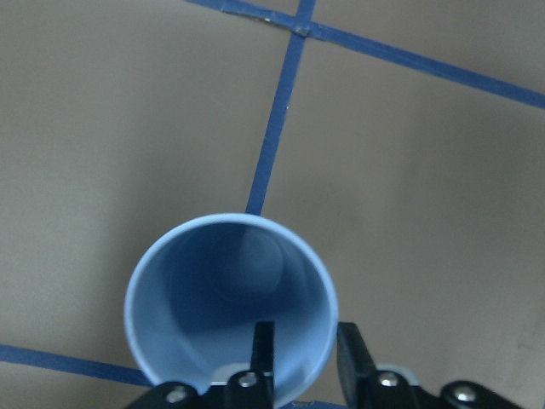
Weighing the spot at (507, 358) against the spot at (114, 78) for camera distance, the nearer is the spot at (114, 78).
Of the pair the spot at (268, 325) and the spot at (256, 28), the one farther out is the spot at (256, 28).
The 3D distance between the spot at (114, 78) and the spot at (268, 325) comes to 20 cm.
The camera is separated from the spot at (393, 109) by 28 cm.
The distance between the lens and the spot at (490, 270) is 29 cm.
The spot at (26, 355) lies at roughly 26 cm from the camera.
